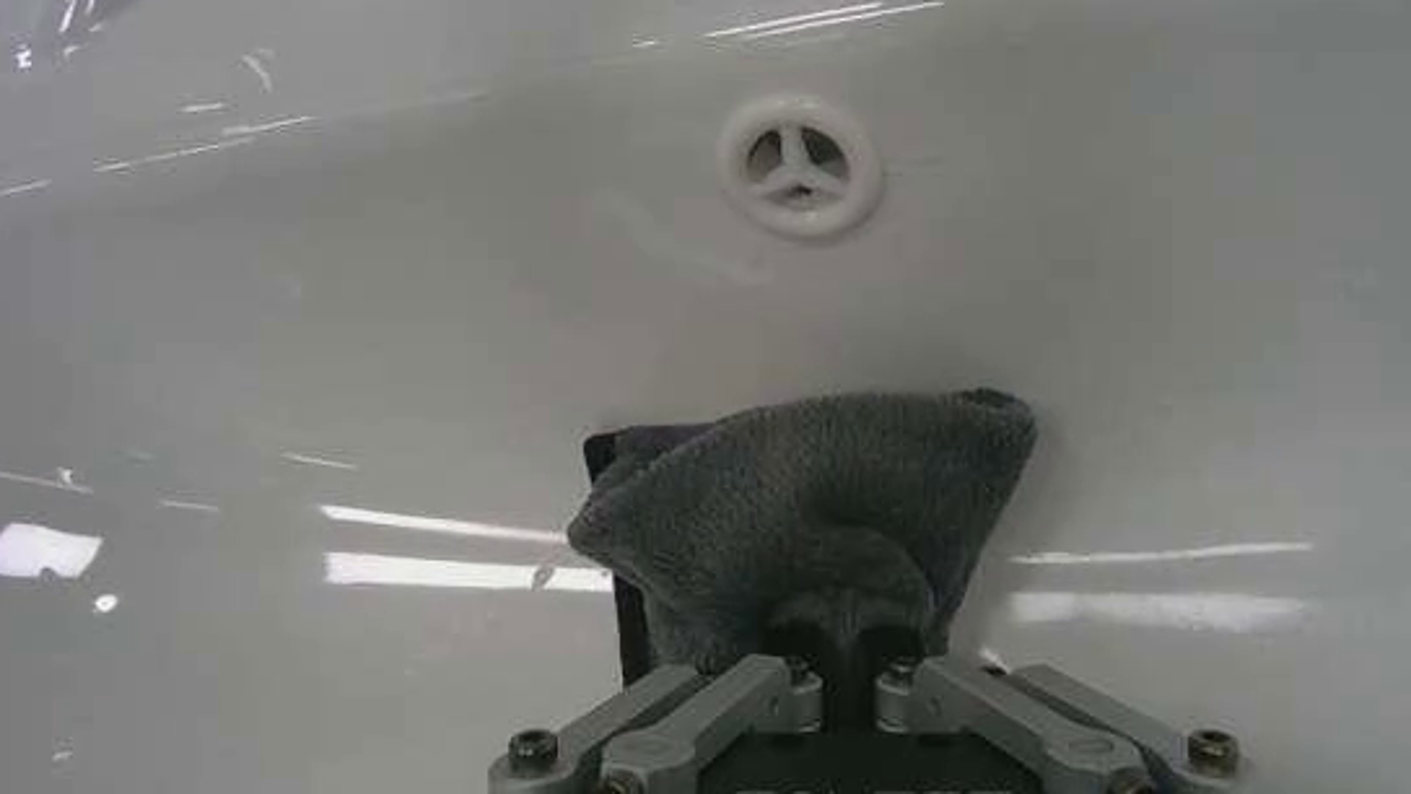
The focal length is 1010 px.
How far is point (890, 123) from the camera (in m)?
0.15
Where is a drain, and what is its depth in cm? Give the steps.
Pixel: (802, 172)
Opposite edges: (719, 167), (880, 167)
Apparent size = 880 − 719 = 161 px
Actual size ≈ 2.6 cm
Depth = focal length × actual size ÷ apparent size = 1010 × 2.6 ÷ 161 = 16.3 cm
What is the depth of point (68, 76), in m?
0.22
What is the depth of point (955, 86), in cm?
14.6
